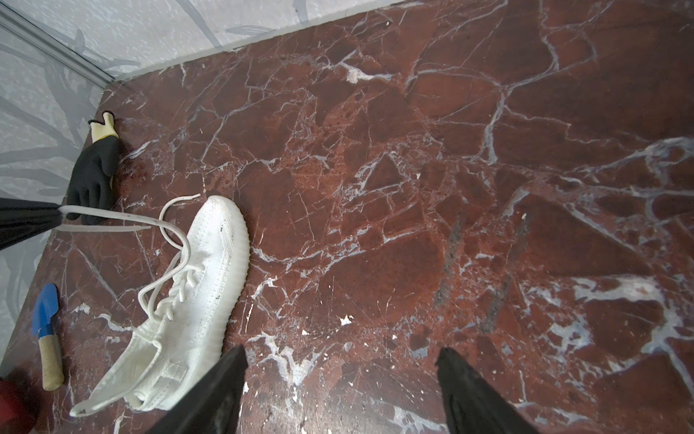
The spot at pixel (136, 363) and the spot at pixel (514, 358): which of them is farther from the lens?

The spot at pixel (136, 363).

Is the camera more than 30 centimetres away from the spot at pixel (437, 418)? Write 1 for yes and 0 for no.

0

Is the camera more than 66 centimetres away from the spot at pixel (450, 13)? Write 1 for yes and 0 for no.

0

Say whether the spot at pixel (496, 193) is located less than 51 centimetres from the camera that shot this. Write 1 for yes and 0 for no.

1

